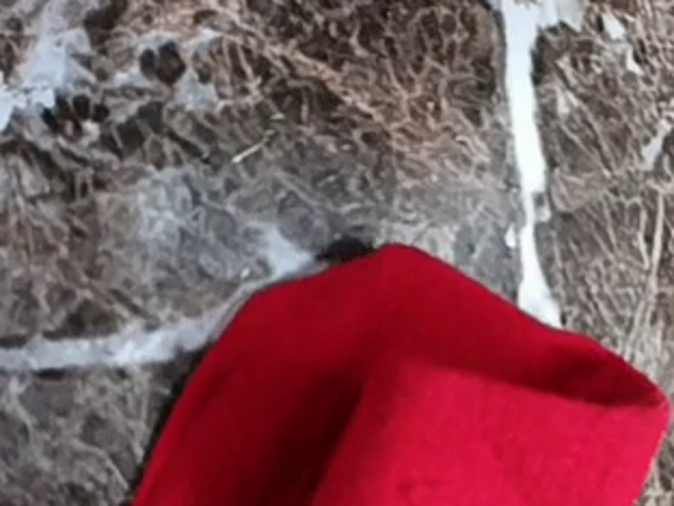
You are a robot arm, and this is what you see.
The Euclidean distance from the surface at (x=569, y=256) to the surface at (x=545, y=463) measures 5.4 cm.
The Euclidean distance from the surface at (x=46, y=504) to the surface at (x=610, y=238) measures 9.6 cm.
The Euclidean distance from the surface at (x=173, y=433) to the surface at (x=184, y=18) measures 5.4 cm.
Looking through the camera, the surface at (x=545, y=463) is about 6.9 cm away.
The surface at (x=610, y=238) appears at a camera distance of 11.9 cm.
